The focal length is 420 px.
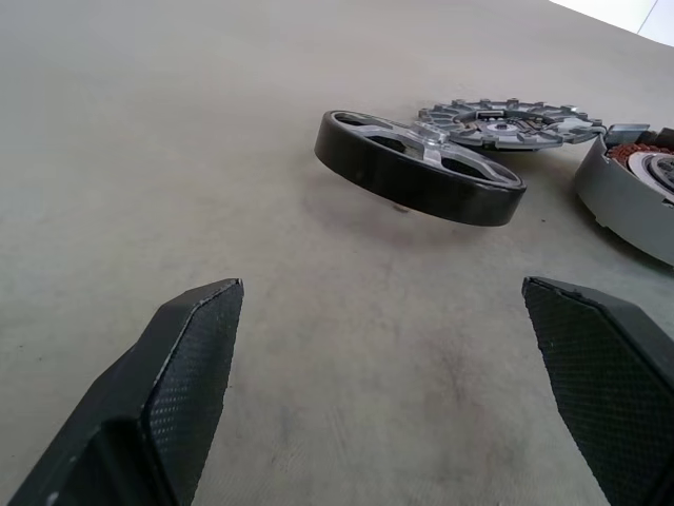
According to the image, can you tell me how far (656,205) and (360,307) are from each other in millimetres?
132

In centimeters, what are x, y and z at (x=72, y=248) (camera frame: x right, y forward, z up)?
(-8.8, 13.7, 0.3)

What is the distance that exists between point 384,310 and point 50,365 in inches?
3.77

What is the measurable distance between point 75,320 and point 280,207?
3.31 inches

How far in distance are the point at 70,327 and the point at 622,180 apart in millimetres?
215

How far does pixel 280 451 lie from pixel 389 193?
8.7 centimetres

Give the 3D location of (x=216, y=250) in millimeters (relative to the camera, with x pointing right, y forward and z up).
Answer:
(-42, 146, 2)

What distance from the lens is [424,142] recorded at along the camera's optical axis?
0.155m

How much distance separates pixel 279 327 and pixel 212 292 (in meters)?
0.045

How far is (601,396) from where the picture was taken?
7.1 centimetres

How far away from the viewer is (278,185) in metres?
0.183

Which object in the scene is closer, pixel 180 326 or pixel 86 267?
pixel 180 326

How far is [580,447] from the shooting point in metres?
0.077

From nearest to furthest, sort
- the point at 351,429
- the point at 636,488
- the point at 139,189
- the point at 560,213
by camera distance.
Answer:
the point at 636,488
the point at 351,429
the point at 139,189
the point at 560,213

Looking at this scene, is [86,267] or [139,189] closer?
[86,267]

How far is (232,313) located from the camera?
0.297ft

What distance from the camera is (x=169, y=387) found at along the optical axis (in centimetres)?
6.1

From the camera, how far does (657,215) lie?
16.7 centimetres

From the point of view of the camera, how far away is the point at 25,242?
0.136 meters

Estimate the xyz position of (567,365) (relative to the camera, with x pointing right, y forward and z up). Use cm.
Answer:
(4.6, 8.2, -2.2)

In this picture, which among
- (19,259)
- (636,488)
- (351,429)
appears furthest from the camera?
(19,259)

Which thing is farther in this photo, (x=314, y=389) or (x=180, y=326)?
(x=314, y=389)

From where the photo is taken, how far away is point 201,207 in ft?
0.535
